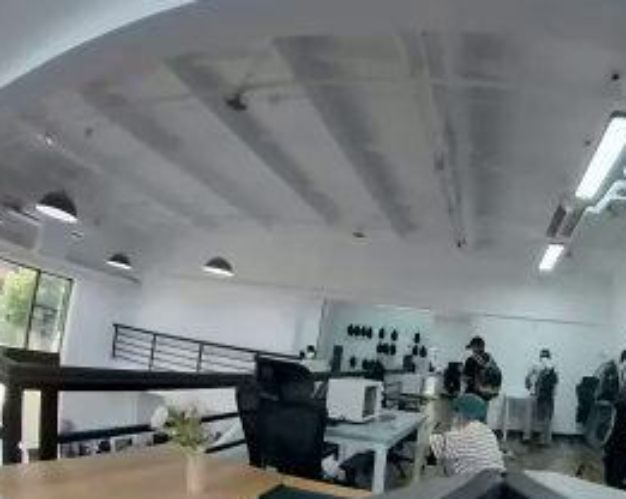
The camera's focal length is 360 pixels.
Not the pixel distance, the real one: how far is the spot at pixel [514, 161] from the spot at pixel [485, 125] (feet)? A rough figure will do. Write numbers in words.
Two feet
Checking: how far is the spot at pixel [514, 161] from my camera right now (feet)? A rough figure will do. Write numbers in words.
Twelve feet
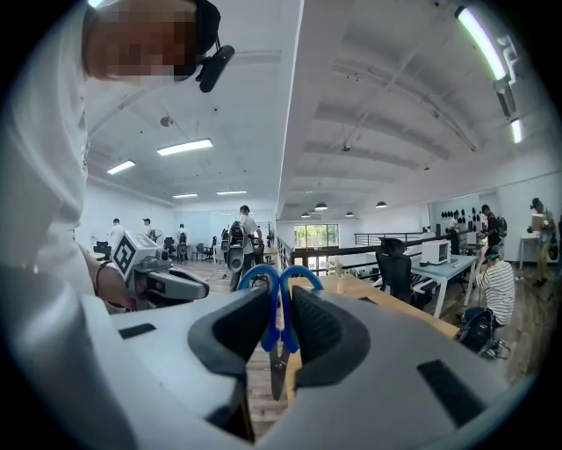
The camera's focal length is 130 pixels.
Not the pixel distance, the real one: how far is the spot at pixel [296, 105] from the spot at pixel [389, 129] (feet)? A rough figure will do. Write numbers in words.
Eleven feet
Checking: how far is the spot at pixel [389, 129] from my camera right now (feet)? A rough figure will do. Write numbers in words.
Seven feet
